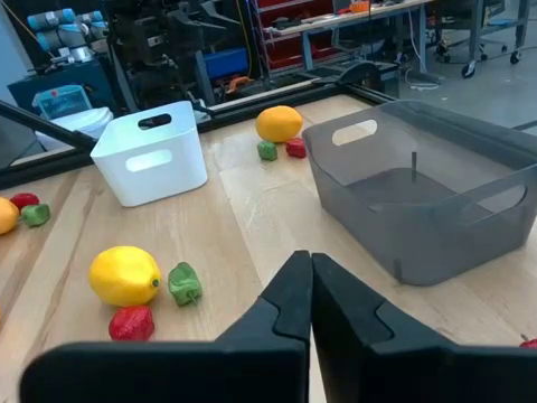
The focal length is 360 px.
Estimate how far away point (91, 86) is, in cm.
251.1
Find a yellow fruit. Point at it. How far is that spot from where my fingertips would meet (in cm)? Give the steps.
Where the fingertips would meet: pixel (314, 265), depth: about 10.9 cm
Yellow fruit: pixel (124, 274), depth: about 29.9 cm
Ahead = object depth - fingertip depth = 29.9 - 10.9 = 19.0 cm
Right of the fingertips: about -13.9 cm
Down from the fingertips: about 4.0 cm
Total distance = sqrt(ahead^2 + right^2 + down^2) = sqrt(19.0^2 + (-13.9)^2 + 4.0^2) = 23.9 cm
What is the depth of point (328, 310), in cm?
8.0
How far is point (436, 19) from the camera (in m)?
3.96
